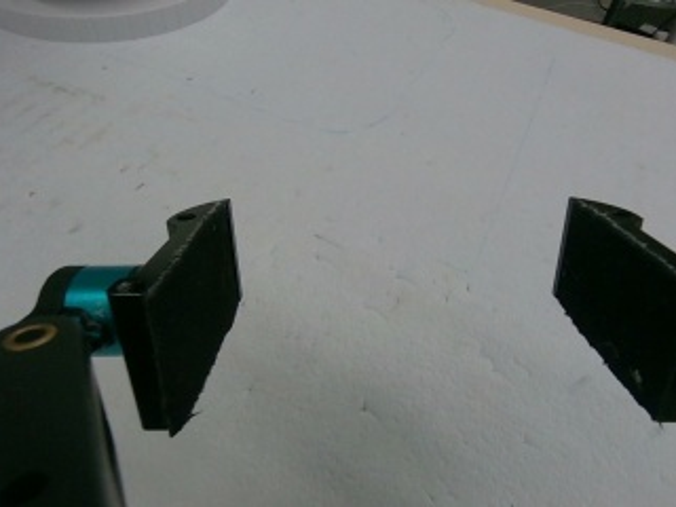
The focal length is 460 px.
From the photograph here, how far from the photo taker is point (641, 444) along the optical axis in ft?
0.47

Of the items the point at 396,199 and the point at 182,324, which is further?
the point at 396,199

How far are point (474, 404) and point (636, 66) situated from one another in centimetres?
27.5

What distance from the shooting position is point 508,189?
216 millimetres

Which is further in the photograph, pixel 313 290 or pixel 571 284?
pixel 313 290

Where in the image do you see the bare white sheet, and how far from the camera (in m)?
[421, 127], 0.243 m

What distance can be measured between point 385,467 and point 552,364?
0.07m

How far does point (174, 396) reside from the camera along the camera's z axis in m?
0.08

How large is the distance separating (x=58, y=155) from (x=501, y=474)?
0.750ft

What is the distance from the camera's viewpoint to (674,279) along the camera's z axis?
7.3 cm

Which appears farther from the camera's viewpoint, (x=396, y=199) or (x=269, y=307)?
(x=396, y=199)

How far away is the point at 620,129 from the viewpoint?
25.1 centimetres

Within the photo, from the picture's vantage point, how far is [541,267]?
18.7 cm

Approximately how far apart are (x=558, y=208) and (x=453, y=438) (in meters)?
0.12

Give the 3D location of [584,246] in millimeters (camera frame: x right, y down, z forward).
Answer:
(54, -2, 98)

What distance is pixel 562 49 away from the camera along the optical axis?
0.30m

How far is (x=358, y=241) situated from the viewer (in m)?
0.19

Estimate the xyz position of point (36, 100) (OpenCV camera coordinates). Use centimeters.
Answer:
(-15.7, -8.0, 24.6)
